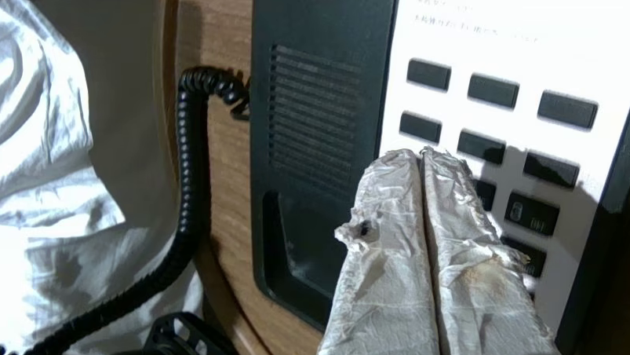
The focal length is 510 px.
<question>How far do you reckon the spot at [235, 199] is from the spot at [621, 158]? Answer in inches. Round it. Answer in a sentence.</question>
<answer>The segment joining the spot at [235, 199] and the spot at [621, 158] has a length of 9 inches.</answer>
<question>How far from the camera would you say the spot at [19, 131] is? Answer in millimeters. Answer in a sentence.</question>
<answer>In this image, the depth of the spot at [19, 131] is roughly 583 millimeters.</answer>
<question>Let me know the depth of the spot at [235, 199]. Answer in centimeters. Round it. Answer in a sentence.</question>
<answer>Measured from the camera, the spot at [235, 199] is 32 centimeters away.</answer>
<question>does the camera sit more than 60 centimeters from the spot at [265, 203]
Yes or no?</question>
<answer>no</answer>
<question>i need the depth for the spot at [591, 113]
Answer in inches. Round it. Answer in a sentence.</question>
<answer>The estimated depth of the spot at [591, 113] from the camera is 5 inches.</answer>
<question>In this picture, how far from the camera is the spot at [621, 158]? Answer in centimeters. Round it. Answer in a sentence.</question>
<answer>The spot at [621, 158] lies at roughly 13 centimeters from the camera.</answer>
